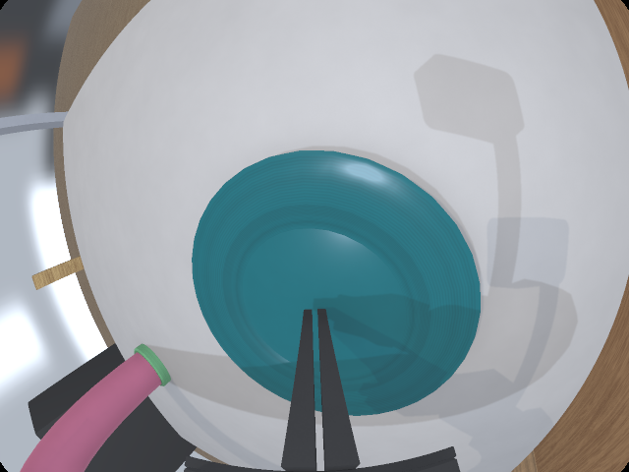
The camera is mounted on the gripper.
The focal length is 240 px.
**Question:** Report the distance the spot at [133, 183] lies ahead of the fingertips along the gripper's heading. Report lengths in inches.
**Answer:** ~4.3 in

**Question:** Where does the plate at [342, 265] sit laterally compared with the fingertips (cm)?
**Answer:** Right by 1.8 cm

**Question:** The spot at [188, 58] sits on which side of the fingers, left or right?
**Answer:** Left

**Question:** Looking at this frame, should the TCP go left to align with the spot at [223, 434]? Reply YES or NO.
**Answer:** YES

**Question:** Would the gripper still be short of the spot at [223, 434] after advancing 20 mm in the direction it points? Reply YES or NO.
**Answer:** NO

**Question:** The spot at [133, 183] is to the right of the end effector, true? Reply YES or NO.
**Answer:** NO

